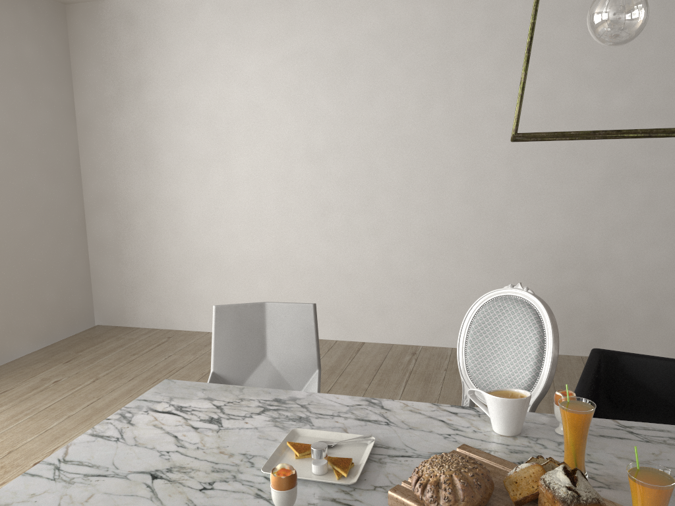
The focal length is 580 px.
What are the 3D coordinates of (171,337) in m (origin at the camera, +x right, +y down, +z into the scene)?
(-1.19, 0.61, 4.19)

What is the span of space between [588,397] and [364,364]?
1918 mm

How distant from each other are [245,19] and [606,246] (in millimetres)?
2690

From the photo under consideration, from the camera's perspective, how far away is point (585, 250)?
3.50 m

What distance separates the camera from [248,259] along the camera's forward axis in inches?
162

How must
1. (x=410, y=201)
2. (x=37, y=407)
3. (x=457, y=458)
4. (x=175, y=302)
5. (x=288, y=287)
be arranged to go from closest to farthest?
(x=457, y=458) < (x=37, y=407) < (x=410, y=201) < (x=288, y=287) < (x=175, y=302)

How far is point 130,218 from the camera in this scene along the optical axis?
4328 millimetres

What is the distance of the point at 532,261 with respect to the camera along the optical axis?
11.8 ft

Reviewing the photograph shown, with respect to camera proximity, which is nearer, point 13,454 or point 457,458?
point 457,458

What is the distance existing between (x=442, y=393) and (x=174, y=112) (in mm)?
2621

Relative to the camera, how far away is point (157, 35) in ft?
13.2

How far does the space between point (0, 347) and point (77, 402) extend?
39.6 inches

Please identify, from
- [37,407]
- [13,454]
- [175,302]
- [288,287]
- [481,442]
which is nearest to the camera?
[481,442]

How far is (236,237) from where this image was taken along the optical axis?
412cm

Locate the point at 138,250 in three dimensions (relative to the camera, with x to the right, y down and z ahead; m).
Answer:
(-1.48, -0.02, 4.35)

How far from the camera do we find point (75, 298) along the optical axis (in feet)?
14.3

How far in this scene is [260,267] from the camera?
4.10 meters

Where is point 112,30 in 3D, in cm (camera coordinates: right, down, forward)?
(-159, -157, 412)

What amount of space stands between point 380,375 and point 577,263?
1372 mm

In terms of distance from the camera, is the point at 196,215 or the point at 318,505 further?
the point at 196,215

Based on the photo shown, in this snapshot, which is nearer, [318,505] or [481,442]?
[318,505]

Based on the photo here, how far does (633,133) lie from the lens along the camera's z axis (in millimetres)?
794

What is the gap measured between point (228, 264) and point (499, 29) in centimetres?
234
